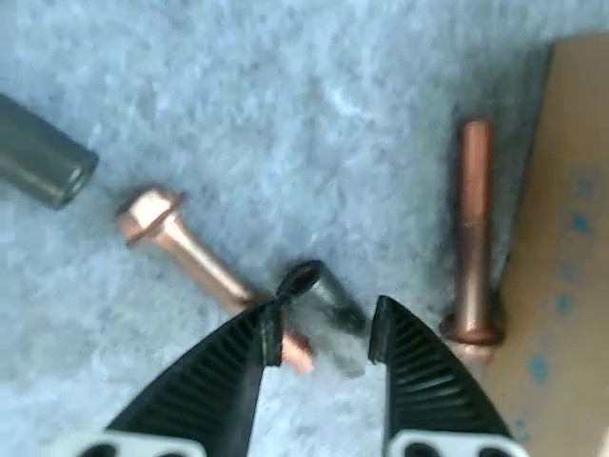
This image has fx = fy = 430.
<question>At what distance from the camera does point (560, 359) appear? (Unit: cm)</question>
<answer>11.3 centimeters</answer>
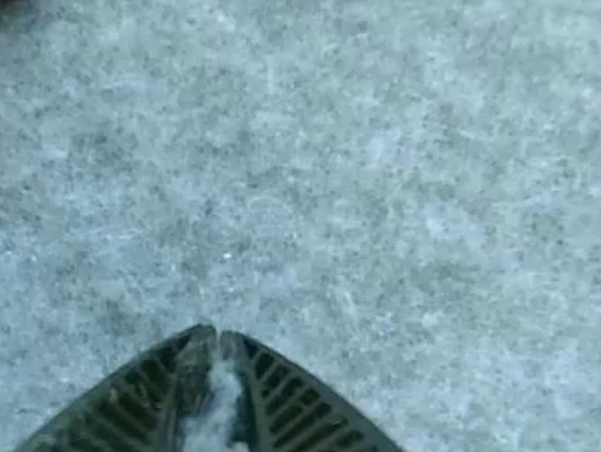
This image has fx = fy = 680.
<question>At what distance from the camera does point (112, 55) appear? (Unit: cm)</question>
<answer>14.5 centimeters</answer>
